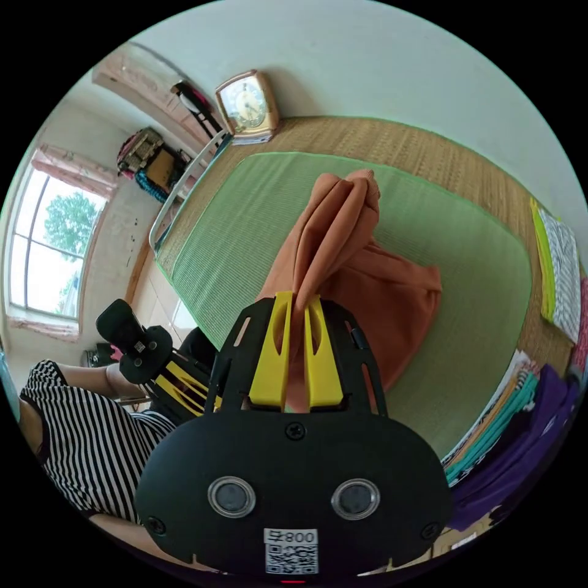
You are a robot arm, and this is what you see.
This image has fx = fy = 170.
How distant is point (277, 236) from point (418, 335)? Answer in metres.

That's roughly 0.454 metres.

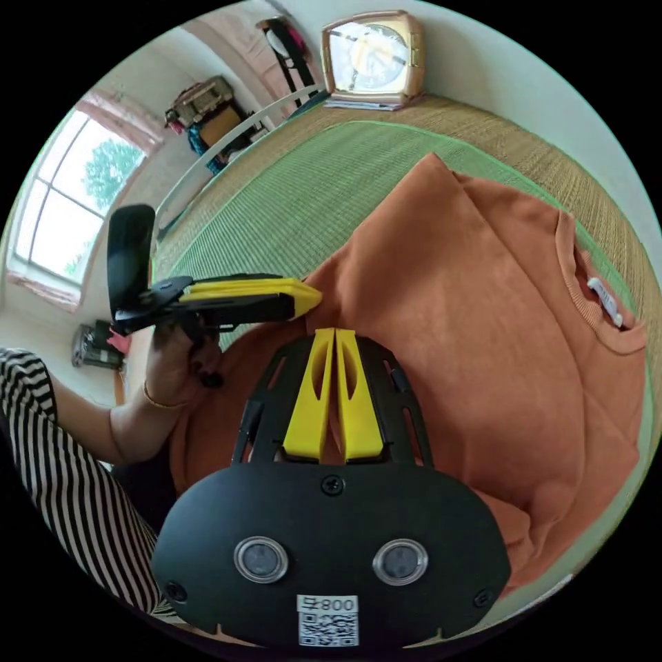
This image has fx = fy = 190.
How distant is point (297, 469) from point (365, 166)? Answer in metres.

That's roughly 0.368 metres.

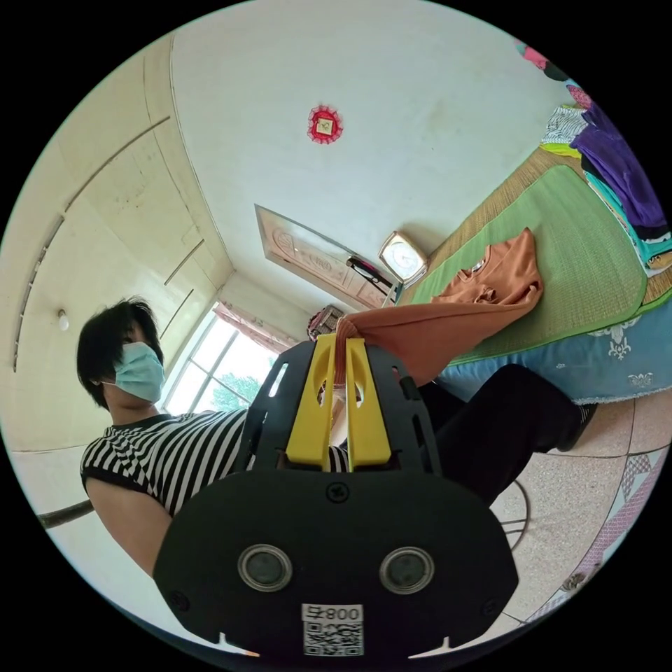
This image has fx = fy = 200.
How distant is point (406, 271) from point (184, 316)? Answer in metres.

That's roughly 3.613 metres.

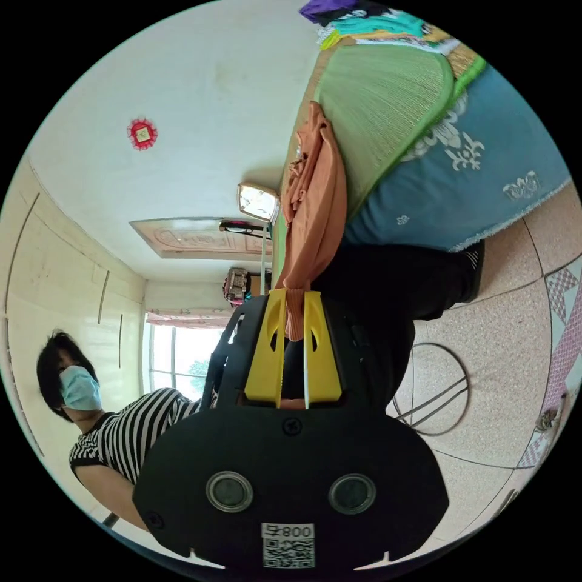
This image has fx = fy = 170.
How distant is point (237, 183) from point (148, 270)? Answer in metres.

That's roughly 2.811 metres.

